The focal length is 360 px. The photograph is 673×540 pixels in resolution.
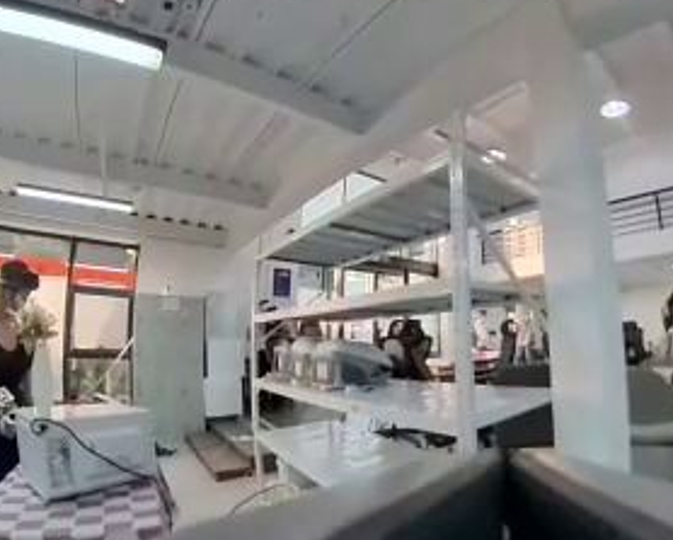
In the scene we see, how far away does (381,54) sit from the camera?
6.646 feet

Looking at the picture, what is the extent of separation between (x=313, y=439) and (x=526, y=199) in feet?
6.570

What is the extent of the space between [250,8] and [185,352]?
4.260 metres

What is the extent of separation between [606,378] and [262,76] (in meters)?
2.460

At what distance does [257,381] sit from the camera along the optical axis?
245.6 centimetres

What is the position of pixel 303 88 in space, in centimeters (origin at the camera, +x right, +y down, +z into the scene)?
(-27.3, -118.2, 240.1)

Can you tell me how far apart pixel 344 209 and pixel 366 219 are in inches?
5.40

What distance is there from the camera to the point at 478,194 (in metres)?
1.405

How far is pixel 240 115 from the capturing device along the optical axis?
284.5 centimetres

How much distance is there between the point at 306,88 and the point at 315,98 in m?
0.089

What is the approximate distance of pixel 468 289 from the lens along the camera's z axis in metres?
1.000

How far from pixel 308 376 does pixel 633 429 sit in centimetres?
166.9

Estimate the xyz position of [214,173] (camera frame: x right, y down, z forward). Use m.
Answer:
(-1.271, -0.958, 3.902)

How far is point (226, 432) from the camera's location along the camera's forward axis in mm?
4503

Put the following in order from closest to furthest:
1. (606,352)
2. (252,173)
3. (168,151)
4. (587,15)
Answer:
1. (606,352)
2. (587,15)
3. (168,151)
4. (252,173)

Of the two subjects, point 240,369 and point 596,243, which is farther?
point 240,369

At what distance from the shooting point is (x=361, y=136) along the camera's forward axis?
102.07 inches

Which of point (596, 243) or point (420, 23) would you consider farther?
point (420, 23)

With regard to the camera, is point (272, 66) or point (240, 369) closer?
point (272, 66)

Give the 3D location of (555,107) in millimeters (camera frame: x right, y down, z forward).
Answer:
(830, -684, 1216)

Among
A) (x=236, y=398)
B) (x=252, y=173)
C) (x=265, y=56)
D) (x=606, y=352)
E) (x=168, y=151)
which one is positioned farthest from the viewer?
(x=236, y=398)

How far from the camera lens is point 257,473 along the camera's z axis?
2.512 m

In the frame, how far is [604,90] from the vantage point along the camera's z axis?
189.12 inches
